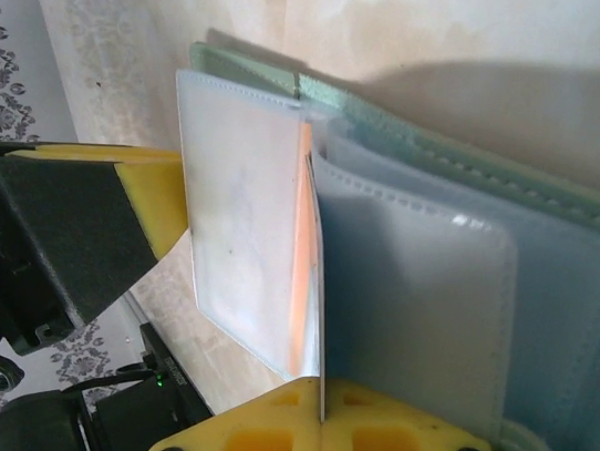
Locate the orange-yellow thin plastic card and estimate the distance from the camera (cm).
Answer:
(301,265), 12.1 cm

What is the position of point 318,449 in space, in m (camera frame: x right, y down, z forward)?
(0.003, 0.033, 0.062)

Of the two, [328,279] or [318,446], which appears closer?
[318,446]

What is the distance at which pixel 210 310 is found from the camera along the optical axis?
0.580ft

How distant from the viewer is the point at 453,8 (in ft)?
0.225

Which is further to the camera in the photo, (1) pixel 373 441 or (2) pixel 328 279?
(2) pixel 328 279

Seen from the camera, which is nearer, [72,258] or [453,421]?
[453,421]

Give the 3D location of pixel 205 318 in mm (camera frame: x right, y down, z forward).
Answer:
(-54, 53, 252)

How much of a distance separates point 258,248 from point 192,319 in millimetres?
168

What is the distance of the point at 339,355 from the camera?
9.9 cm

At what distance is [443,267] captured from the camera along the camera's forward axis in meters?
0.074

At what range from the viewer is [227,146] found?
5.17 inches

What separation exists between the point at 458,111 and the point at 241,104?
0.216ft

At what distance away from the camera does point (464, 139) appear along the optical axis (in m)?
0.073

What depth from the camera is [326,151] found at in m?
0.099

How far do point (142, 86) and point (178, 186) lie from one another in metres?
0.100

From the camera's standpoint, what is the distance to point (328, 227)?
0.306 feet
